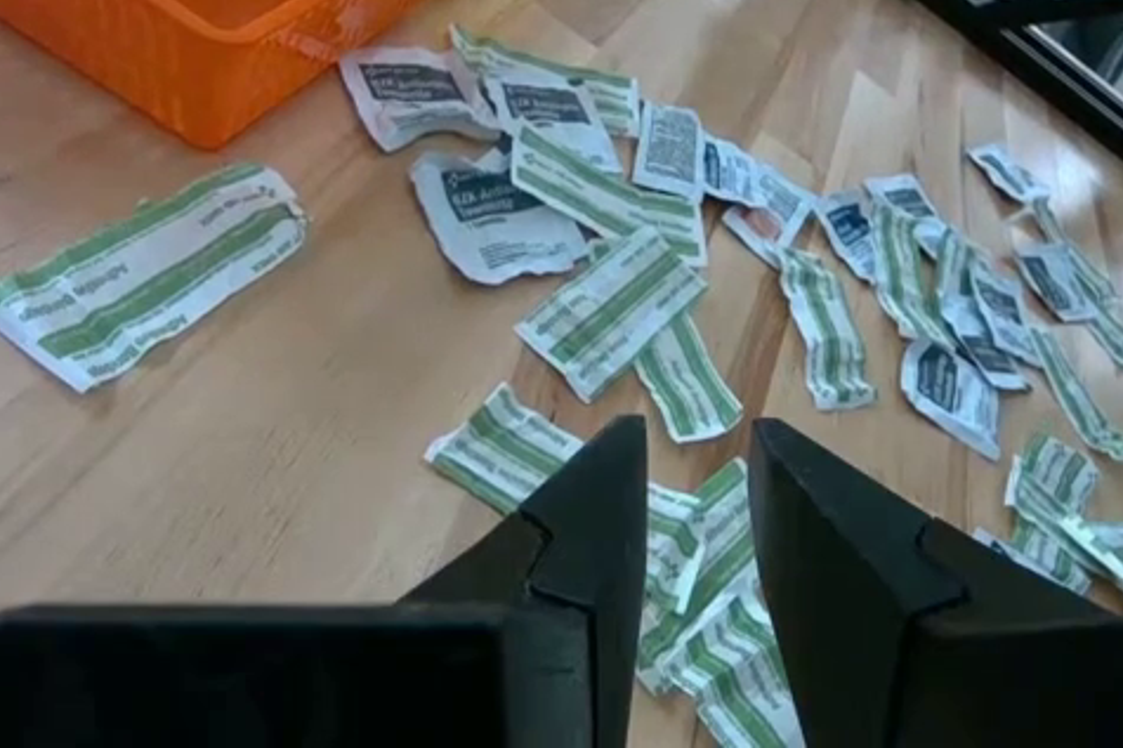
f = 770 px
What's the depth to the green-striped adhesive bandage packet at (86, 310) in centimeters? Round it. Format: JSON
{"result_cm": 19}

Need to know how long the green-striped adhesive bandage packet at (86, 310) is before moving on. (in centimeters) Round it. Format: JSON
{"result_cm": 8}

